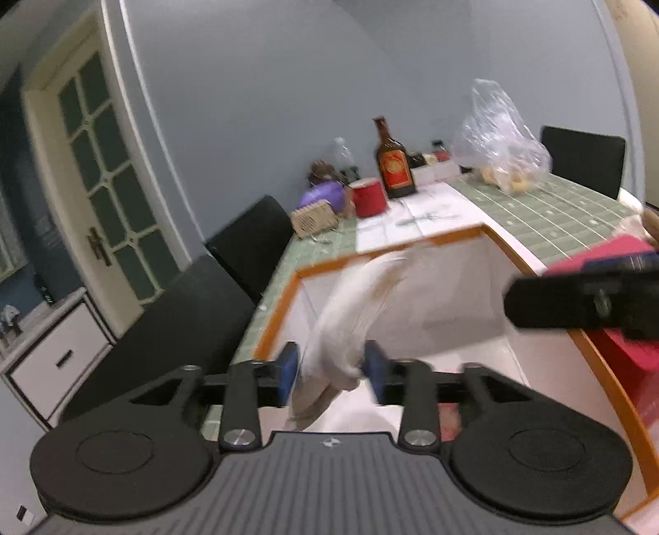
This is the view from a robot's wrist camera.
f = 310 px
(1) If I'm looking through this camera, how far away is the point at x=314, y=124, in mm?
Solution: I'd say 966 mm.
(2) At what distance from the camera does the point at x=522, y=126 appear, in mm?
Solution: Maybe 728 mm.
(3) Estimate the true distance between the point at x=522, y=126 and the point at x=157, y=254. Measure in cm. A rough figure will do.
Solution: Somewhere around 163 cm.
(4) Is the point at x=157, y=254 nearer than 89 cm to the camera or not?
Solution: Nope.
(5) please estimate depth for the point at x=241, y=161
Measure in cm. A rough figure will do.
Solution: Its depth is about 104 cm.
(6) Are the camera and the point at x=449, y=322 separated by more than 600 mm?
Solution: Nope.
